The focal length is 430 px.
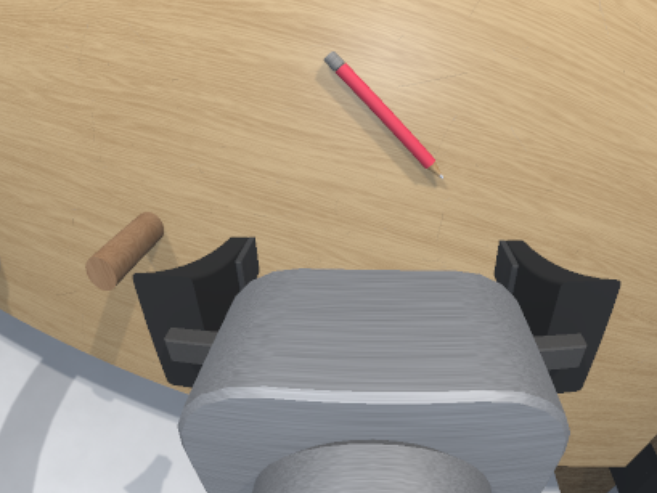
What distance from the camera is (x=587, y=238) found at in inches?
12.05

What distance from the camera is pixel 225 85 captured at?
0.942 feet

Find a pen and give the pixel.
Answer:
[383, 111]

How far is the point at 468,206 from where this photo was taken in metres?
0.307

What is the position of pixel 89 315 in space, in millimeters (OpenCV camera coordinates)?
(-260, 78, 414)

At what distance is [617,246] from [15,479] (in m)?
0.737

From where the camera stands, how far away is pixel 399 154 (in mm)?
296

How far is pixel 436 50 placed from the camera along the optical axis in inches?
10.16

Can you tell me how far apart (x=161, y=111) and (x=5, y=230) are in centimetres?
25.7

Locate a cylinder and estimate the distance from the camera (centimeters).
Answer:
(124,251), 29.3 centimeters

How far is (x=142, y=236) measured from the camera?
317 mm

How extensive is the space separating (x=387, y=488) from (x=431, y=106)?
0.266 meters

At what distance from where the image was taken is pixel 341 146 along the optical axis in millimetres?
298

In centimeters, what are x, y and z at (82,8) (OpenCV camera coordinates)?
(-20.2, -18.3, 26.8)

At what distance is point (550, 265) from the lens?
0.395ft

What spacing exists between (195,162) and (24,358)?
0.538m
